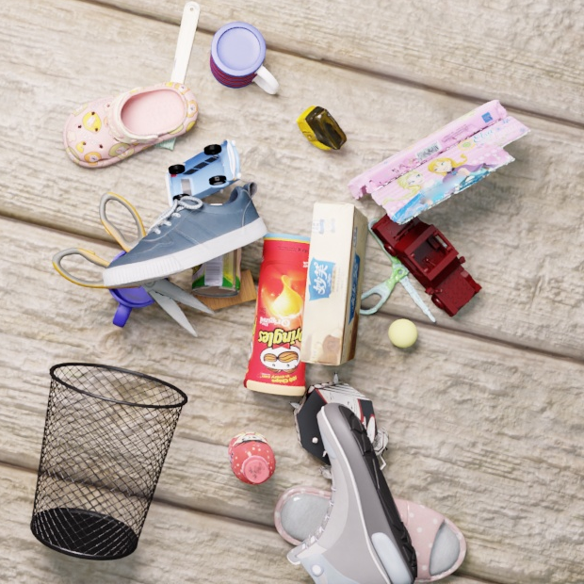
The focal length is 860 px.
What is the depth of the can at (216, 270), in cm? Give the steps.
Opposite edges: (192, 273), (240, 273)
Real size across the view ≈ 6.5 cm
Apparent size = 240 − 192 = 48 px
Distance = focal length × real size / apparent size = 860 × 6.5 / 48 = 116.5 cm
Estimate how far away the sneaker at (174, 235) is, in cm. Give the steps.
Opposite edges: (102, 277), (257, 210)
Real size across the view ≈ 21.5 cm
Apparent size = √((257 − 102)² + (277 − 210)²) = 169 px
Distance = focal length × real size / apparent size = 860 × 21.5 / 169 = 109.4 cm
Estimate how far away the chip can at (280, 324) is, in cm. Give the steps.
Opposite edges: (285, 234), (273, 394)
Real size across the view ≈ 22.1 cm
Apparent size = √((285 − 273)² + (394 − 234)²) = 160 px
Distance = focal length × real size / apparent size = 860 × 22.1 / 160 = 118.8 cm
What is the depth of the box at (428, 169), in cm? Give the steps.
Opposite edges: (376, 202), (518, 120)
Real size across the view ≈ 22.3 cm
Apparent size = √((518 − 376)² + (202 − 120)²) = 164 px
Distance = focal length × real size / apparent size = 860 × 22.3 / 164 = 116.9 cm
